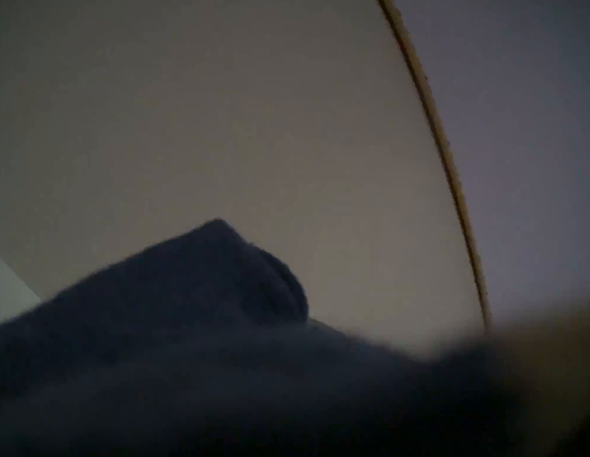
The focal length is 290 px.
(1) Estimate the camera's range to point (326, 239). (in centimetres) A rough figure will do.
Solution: roughly 21 centimeters
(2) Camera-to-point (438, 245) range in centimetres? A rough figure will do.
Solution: roughly 20 centimeters
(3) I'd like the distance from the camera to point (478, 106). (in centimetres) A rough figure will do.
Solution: roughly 14 centimeters
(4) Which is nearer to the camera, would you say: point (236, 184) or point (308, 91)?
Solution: point (308, 91)
